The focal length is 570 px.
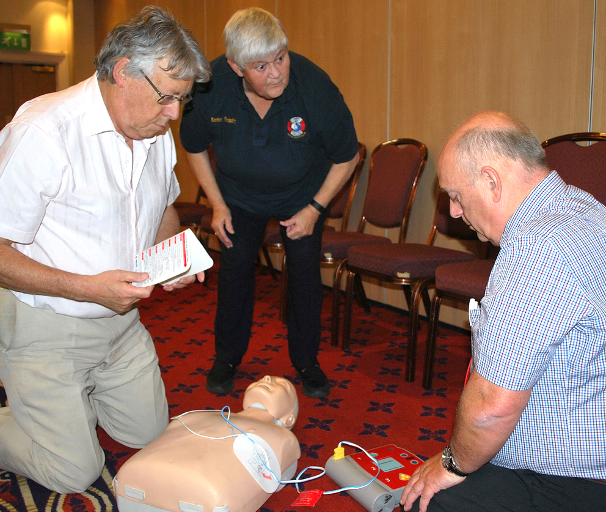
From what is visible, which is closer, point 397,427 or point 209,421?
point 209,421

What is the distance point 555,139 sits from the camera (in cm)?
266

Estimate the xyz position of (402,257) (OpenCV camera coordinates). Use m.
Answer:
(0.49, 0.01, 2.80)

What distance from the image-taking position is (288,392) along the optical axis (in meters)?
2.05

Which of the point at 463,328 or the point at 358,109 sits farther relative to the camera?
the point at 358,109

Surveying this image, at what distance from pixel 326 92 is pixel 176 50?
853 mm

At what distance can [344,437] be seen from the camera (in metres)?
2.19

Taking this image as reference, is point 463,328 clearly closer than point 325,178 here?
No

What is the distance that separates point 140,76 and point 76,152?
0.30 meters

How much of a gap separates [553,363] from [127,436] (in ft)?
4.91

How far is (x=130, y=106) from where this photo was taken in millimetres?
1658

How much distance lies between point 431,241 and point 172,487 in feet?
7.24

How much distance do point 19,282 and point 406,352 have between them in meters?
2.04

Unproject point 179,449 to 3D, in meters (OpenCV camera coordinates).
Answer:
(-0.35, 0.55, 1.61)

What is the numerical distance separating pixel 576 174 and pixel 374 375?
52.1 inches

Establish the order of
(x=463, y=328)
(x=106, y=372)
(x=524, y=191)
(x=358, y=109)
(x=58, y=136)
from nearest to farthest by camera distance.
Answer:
(x=524, y=191) < (x=58, y=136) < (x=106, y=372) < (x=463, y=328) < (x=358, y=109)

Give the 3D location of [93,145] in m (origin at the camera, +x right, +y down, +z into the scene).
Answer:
(-0.63, -0.33, 1.71)

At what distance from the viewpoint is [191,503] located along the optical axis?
1500mm

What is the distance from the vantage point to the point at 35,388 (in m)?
1.73

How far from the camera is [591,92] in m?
2.71

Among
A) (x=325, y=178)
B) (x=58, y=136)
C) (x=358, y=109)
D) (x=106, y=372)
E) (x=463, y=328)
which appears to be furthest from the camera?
(x=358, y=109)

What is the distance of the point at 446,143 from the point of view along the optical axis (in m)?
1.23

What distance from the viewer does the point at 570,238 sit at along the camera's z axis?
1020 mm
